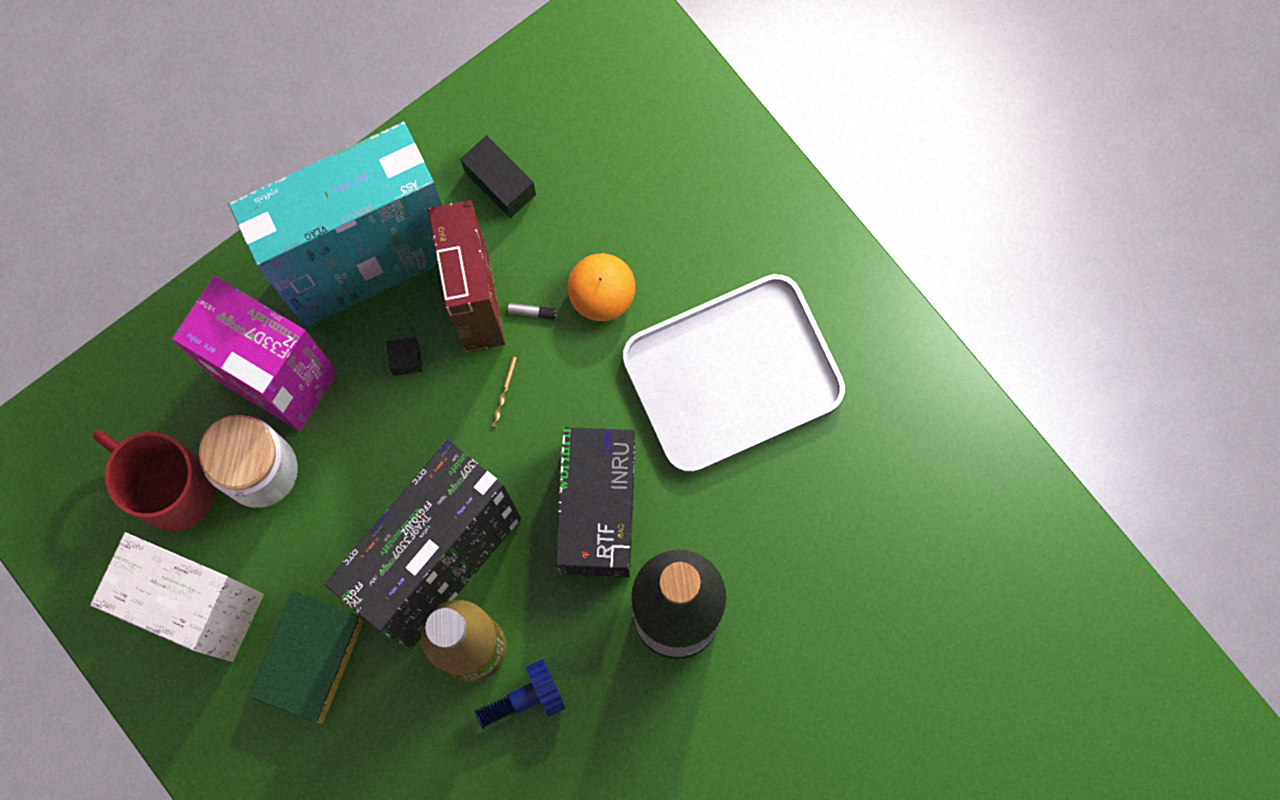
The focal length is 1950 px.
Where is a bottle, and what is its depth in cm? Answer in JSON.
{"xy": [463, 641], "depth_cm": 153.5}
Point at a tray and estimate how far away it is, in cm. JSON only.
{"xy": [733, 374], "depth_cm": 177.9}
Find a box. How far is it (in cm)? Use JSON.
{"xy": [426, 545], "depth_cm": 155.0}
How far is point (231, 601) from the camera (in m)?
1.64
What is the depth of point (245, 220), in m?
1.59
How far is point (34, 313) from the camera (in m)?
2.70
